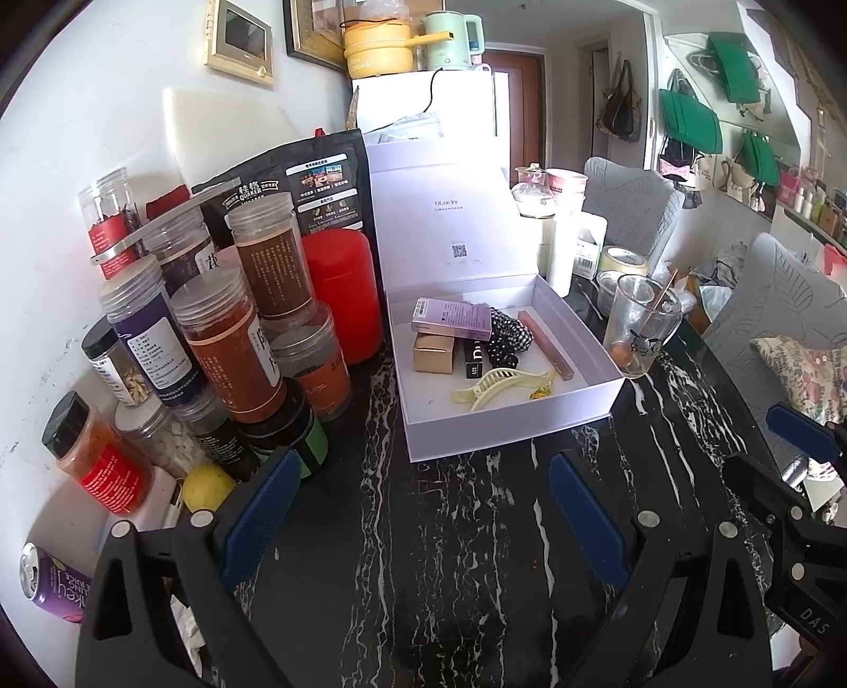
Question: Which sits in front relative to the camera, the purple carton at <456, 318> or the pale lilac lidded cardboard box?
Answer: The pale lilac lidded cardboard box.

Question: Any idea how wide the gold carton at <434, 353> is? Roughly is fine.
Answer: 5 cm.

